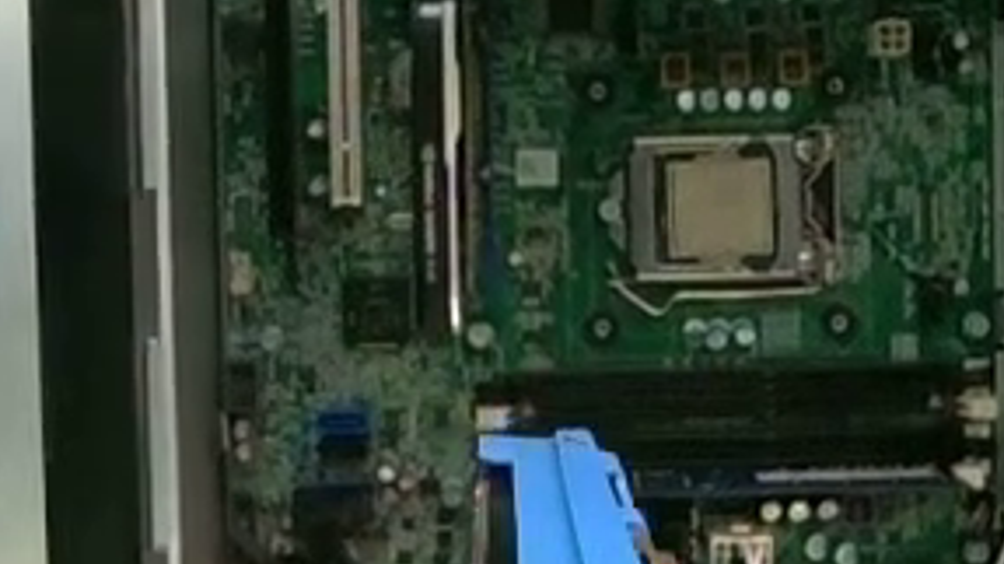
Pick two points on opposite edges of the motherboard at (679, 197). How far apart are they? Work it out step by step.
Actual span: about 24.2 cm
Edges: (225, 197), (991, 197)
Span in the image = 991 - 225 = 766 px
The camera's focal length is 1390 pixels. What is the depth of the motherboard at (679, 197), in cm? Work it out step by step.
Depth = focal length * actual span / span in the image = 1390 * 24.2 / 766 = 43.9 cm
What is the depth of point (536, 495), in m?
0.215
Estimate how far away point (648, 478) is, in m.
0.428
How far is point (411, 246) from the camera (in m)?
0.438
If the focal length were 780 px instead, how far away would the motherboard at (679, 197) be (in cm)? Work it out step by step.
Depth = focal length * actual span / span in the image = 780 * 24.2 / 766 = 24.6 cm
